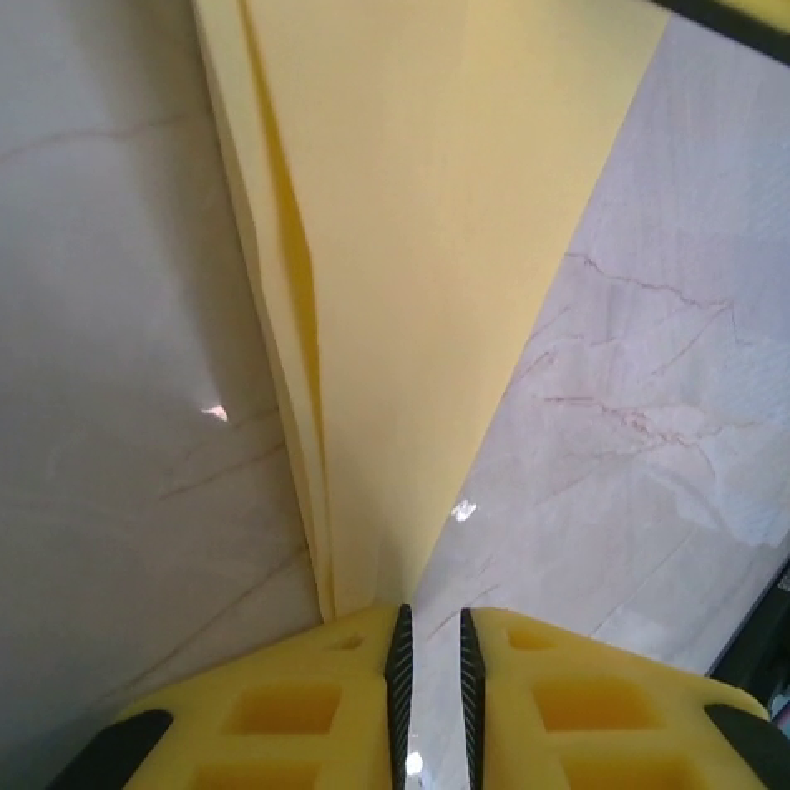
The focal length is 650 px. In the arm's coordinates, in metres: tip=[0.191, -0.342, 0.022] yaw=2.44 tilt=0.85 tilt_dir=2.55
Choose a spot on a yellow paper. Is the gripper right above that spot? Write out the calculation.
Yellow paper: at (417, 141)
Where the gripper would land: (401, 620)
Offset right in the image: about 0.003 m
Offset up in the image: about 0.066 m
Image right, in the arm's axes = (cos(yaw), sin(yaw)) = (cos(2.44), sin(2.44)) = (-0.764, 0.645)
Image up, in the arm's axes = (-sin(yaw), cos(yaw)) = (-0.645, -0.764)
Move = offset right * image right + offset up * image up = 0.003 * (-0.764, 0.645) + 0.066 * (-0.645, -0.764) = (-0.045, -0.048) m
Goal = tip + move = (0.191, -0.342) + (-0.045, -0.048) = (0.146, -0.390) m
Length of the move = sqrt((-0.045)^2 + (-0.048)^2) = 0.066 m
Lined up (within 0.02 m)? 0.066 >= 0.02, so no
